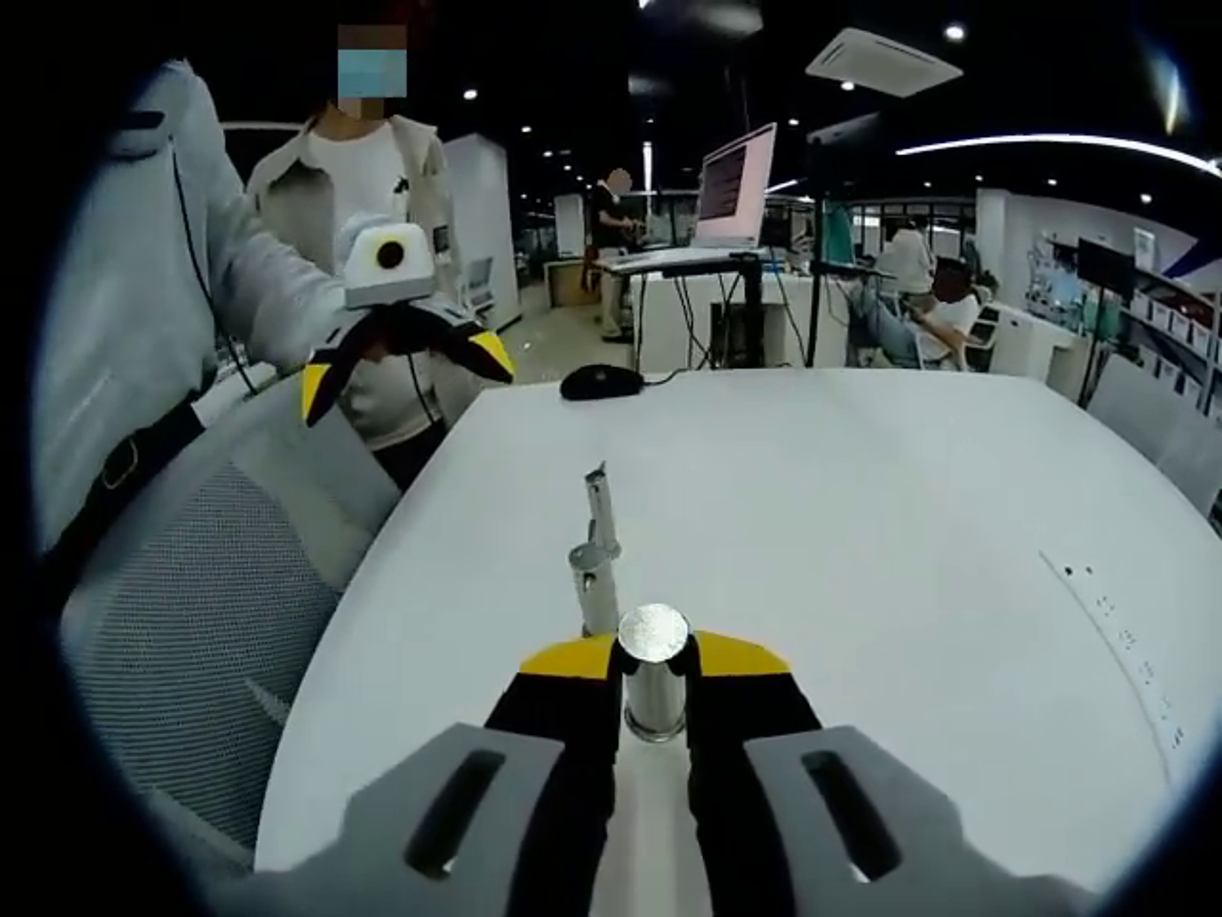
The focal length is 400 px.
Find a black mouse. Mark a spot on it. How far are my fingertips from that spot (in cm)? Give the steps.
Where the fingertips would meet: pixel (650, 643), depth: about 12.5 cm
Black mouse: pixel (596, 381), depth: about 51.0 cm
Ahead = object depth - fingertip depth = 51.0 - 12.5 = 38.5 cm
Right of the fingertips: about -5.8 cm
Down from the fingertips: about -16.2 cm
Straight-line distance = sqrt(ahead^2 + right^2 + down^2) = sqrt(38.5^2 + (-5.8)^2 + (-16.2)^2) = 42.2 cm
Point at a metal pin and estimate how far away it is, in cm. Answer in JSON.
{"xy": [655, 631], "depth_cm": 10.7}
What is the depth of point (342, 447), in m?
0.30
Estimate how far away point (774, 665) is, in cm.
8.7
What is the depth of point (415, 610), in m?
0.23
